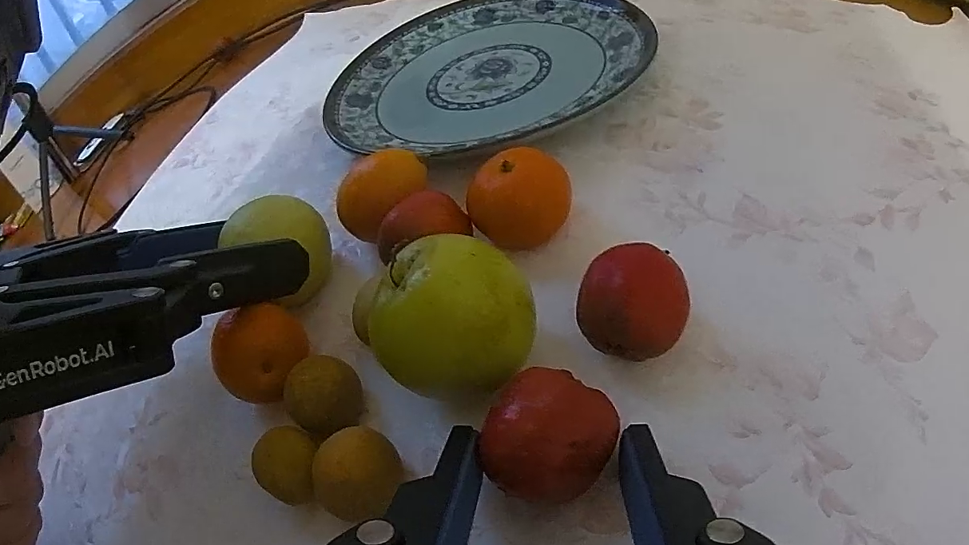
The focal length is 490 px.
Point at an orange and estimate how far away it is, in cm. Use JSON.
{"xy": [518, 196], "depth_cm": 15.5}
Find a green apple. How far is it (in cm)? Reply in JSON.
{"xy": [452, 315], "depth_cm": 11.5}
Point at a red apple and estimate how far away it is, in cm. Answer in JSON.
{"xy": [550, 434], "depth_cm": 10.8}
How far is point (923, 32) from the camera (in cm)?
22.4
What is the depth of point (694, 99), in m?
0.207
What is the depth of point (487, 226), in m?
0.161
